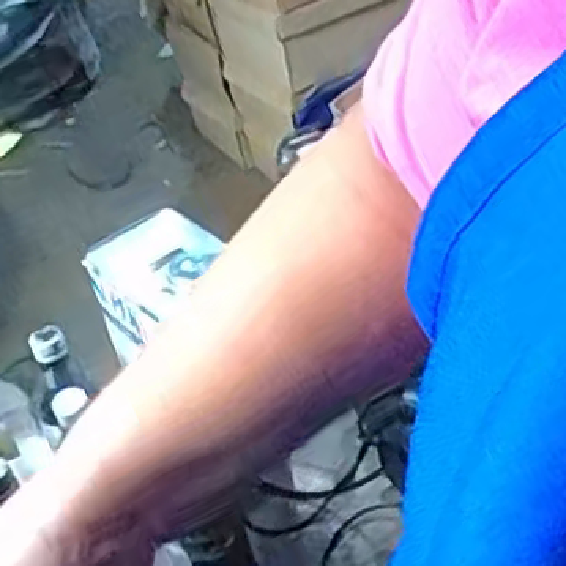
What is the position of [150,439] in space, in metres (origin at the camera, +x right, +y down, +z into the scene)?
(-0.051, 0.060, 0.368)

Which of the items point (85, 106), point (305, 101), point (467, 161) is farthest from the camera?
point (85, 106)

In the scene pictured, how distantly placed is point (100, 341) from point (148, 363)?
0.963 metres

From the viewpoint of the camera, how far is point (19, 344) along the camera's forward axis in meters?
1.205

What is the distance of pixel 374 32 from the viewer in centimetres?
118.9

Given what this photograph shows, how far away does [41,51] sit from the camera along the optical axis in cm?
161.9

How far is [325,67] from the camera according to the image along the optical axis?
3.846ft

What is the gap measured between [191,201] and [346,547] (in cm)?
66.4

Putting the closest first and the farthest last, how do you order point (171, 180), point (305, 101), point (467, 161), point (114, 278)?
1. point (467, 161)
2. point (114, 278)
3. point (305, 101)
4. point (171, 180)

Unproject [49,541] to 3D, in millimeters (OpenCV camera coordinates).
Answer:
(-84, 94, 350)

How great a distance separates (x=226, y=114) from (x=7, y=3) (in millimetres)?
457

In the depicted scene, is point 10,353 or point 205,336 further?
point 10,353

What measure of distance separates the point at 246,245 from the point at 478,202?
179mm

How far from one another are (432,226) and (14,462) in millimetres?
775

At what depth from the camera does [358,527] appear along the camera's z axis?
0.902 m

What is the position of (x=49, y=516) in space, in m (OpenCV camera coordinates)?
(-0.086, 0.086, 0.356)

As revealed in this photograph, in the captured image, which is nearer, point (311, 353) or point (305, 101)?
point (311, 353)

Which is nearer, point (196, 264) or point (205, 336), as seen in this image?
point (205, 336)

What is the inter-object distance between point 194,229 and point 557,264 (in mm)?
750

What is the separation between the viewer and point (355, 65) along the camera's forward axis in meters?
1.190

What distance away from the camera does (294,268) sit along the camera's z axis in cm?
37.6

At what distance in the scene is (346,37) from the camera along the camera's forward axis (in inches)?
46.04

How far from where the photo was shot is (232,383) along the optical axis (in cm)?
37.4
